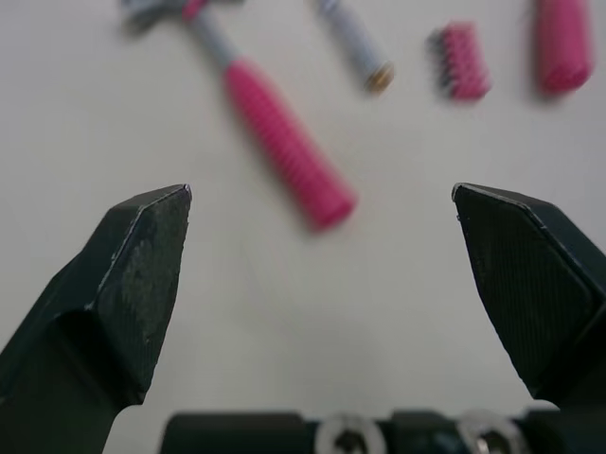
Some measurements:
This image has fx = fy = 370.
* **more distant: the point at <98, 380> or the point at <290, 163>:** the point at <290, 163>
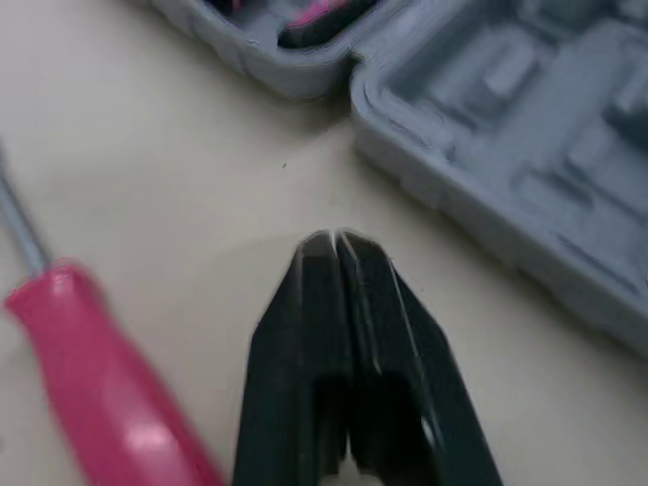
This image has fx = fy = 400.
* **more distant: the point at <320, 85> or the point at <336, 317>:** the point at <320, 85>
